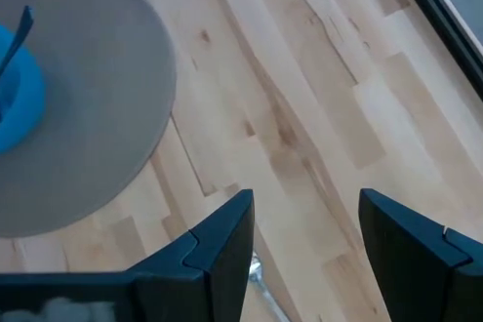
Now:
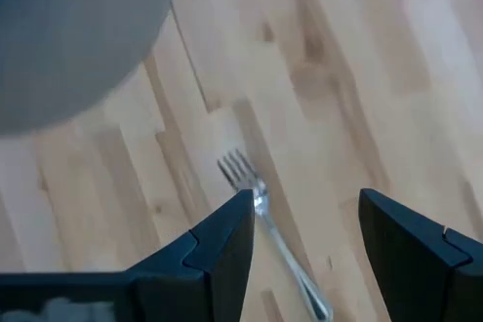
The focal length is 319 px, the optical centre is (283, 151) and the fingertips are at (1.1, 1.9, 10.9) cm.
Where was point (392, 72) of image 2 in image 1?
[353, 149]
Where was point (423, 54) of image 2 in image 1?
[375, 131]
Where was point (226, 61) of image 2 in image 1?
[218, 155]
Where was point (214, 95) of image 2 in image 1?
[209, 183]
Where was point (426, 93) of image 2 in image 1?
[383, 161]
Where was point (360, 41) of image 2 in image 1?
[323, 128]
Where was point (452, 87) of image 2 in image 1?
[403, 154]
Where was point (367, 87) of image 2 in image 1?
[333, 163]
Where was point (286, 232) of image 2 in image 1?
[278, 295]
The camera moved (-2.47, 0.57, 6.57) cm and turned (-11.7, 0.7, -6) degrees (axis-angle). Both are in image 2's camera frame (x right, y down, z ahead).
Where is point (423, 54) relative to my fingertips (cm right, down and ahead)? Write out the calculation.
Match in image 1: (375, 131)
Lens distortion: small
Without the rotation = (375, 131) rotated by (11.7, -0.7, 6) degrees = (379, 74)
Disparity in x = 379 − 423 = -44 px
Pixels from centre = 379 − 283 = 96 px
Depth = (focal length × move right − pixels from centre × move ahead) ÷ disparity = (319 × (-2.47) − 96 × 6.57) ÷ (-44) = (-787.93 − 630.72) ÷ (-44) = -1418.65 ÷ (-44) = 32.2 cm
Right of the camera ≈ 14.3 cm
Down from the camera ≈ -10.0 cm
From the fingertips = (right, down, depth) − fingertips = (14.3, -10.0, 32.2) − (1.1, 1.9, 10.9) = (13.2, -11.9, 21.3) cm
Is that point where the fingertips would close? no
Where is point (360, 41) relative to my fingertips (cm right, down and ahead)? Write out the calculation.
Match in image 1: (323, 128)
Lens distortion: small
Without the rotation = (323, 128) rotated by (11.7, -0.7, 6) degrees = (326, 65)
Disparity in x = 326 − 360 = -34 px
Pixels from centre = 326 − 283 = 43 px
Depth = (focal length × move right − pixels from centre × move ahead) ÷ disparity = (319 × (-2.47) − 43 × 6.57) ÷ (-34) = (-787.93 − 282.51) ÷ (-34) = -1070.44 ÷ (-34) = 31.5 cm
Right of the camera = (x − centre x) × depth ÷ focal length = (360 − 283) × 31.5 ÷ 319 = 7.6 cm
Down from the camera = (y − centre y) × depth ÷ focal length = (41 − 151) × 31.5 ÷ 319 = -10.9 cm
From the fingertips = (right, down, depth) − fingertips = (7.6, -10.9, 31.5) − (1.1, 1.9, 10.9) = (6.5, -12.8, 20.6) cm
Is that point where the fingertips would close? no
